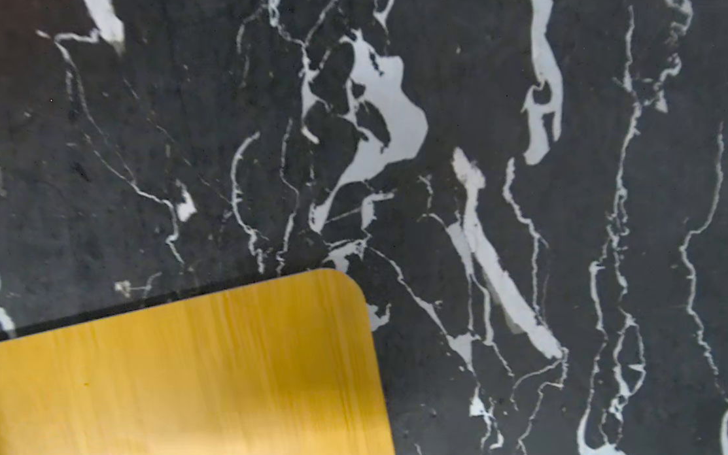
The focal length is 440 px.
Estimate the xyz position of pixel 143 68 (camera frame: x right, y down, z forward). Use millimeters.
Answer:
(-68, -44, 138)

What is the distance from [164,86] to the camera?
0.454ft

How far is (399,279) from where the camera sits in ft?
0.481

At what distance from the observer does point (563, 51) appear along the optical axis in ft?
0.519

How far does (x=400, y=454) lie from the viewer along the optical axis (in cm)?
14.5

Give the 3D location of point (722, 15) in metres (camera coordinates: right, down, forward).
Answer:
(0.124, -0.067, 0.168)

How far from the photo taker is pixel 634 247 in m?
0.159

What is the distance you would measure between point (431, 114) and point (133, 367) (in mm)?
122

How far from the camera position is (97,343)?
0.129 m

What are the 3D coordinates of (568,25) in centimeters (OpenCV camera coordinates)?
(6.8, -6.1, 15.9)

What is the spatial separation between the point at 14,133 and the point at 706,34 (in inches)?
8.99

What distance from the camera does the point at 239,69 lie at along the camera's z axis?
0.142 metres

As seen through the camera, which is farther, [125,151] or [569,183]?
[569,183]

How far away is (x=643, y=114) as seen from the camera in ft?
0.531

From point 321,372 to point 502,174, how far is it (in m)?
0.086

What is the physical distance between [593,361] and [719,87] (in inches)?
3.93

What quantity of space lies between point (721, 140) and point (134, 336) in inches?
8.25

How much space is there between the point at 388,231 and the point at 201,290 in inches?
2.49

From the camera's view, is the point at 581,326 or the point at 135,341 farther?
the point at 581,326

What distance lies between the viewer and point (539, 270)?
0.154 metres
